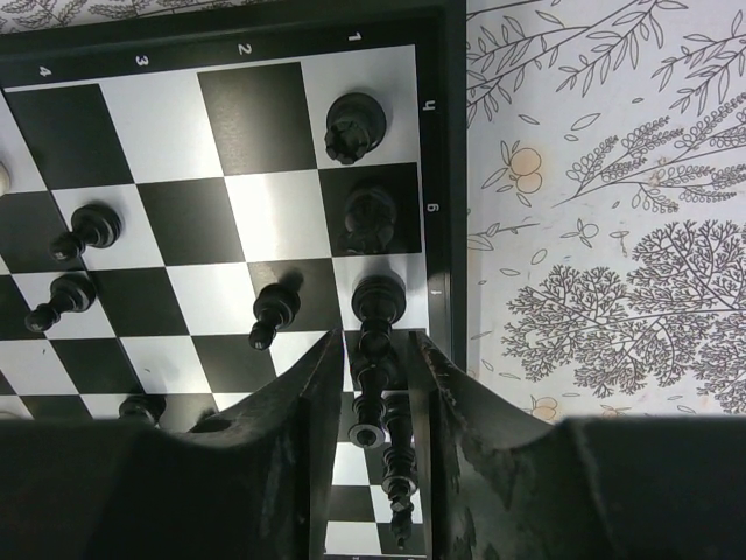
Query: In an image editor, if I drag the gripper horizontally until it overlaps the black pawn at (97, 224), which direction, right or left, do I drag?
Result: left
Query: If this photo were flipped horizontally, which side would the black pawn be on, right or left?
Result: right
Query: In normalised coordinates running from -1 at the left edge to +1 at the right edge, is the board at (188, 125)'s horizontal coordinate positive or negative?
Result: negative
